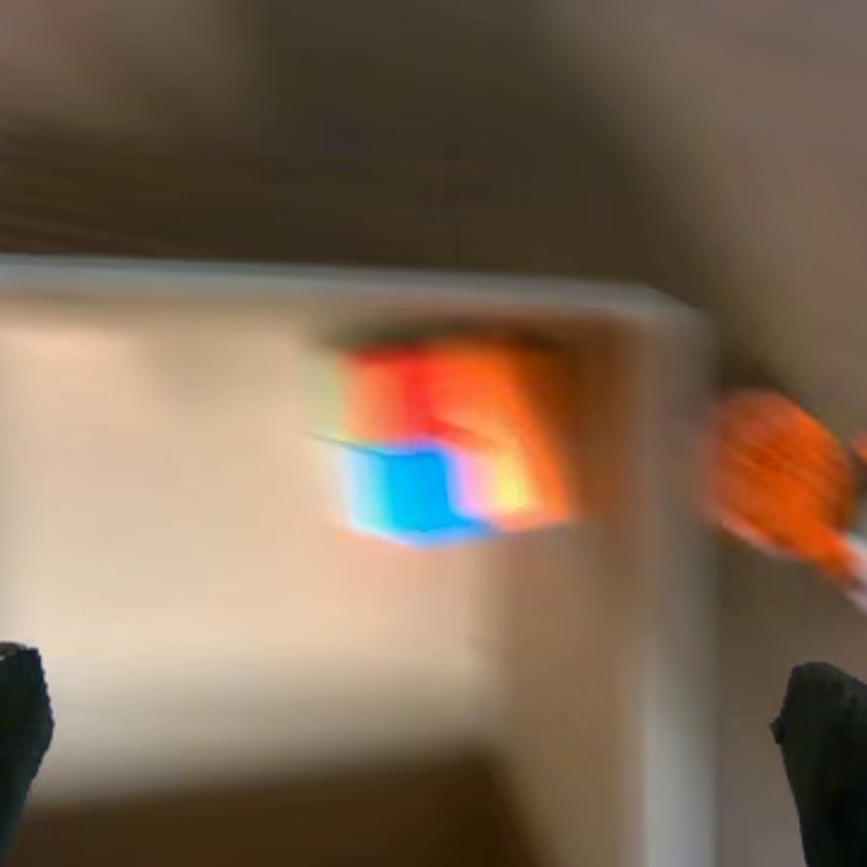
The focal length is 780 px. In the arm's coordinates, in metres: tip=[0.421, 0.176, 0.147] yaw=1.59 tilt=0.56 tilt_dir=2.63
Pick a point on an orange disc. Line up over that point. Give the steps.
Orange disc: pixel (781, 473)
Spot straight below the gripper: (256, 563)
Error right in the picture ≈ 0.182 m
Error up in the picture ≈ 0.030 m
Picture right, in the arm's axes = (cos(yaw), sin(yaw)) = (cos(1.59), sin(1.59)) = (-0.019, 1.000)
Picture up, in the arm's axes = (-sin(yaw), cos(yaw)) = (-1.000, -0.019)
Move = error right · picture right + error up · picture up = 0.182 · (-0.019, 1.000) + 0.030 · (-1.000, -0.019) = (-0.033, 0.181) m
New position = tip + move = (0.421, 0.176) + (-0.033, 0.181) = (0.388, 0.357) m
Length of the move = √((-0.033)² + 0.181²) = 0.184 m
Lined up before moving (within 0.02 m)? 0.184 ≥ 0.02, so no
